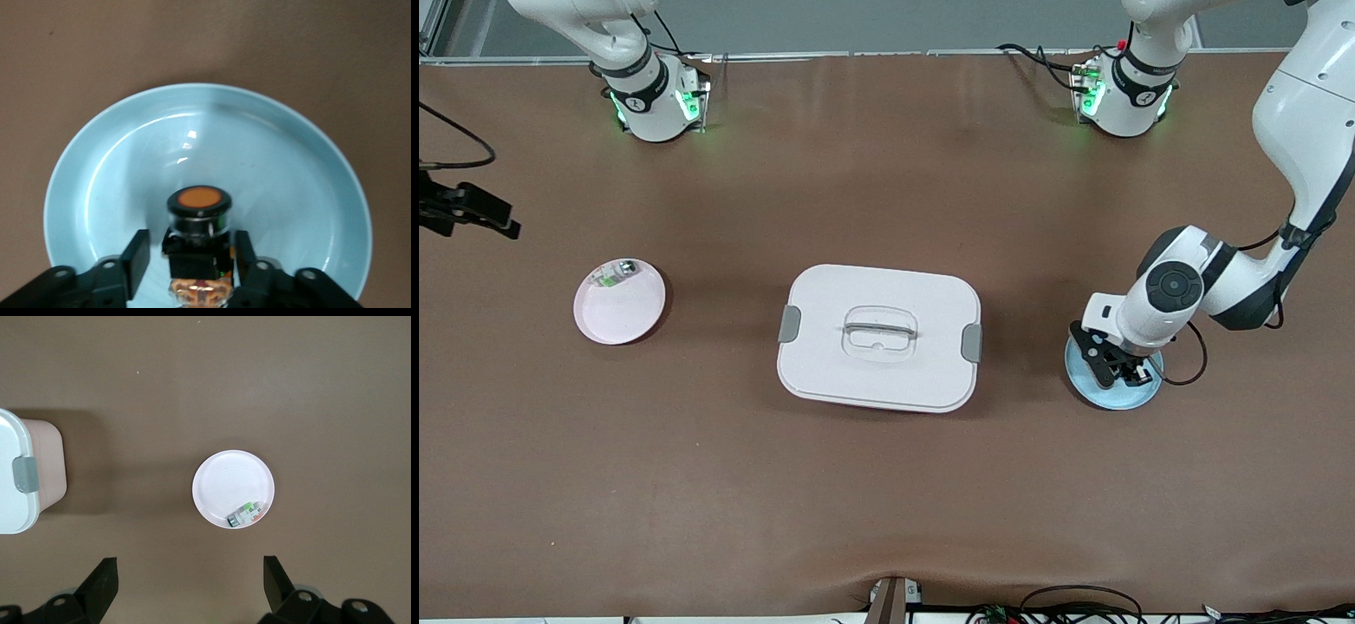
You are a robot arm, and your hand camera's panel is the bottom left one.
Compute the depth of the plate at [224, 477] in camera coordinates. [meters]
about 0.576 m

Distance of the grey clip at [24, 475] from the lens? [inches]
about 17.6 in

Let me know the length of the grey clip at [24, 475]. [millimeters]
about 68 mm

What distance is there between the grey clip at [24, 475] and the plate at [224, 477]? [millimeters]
about 393 mm

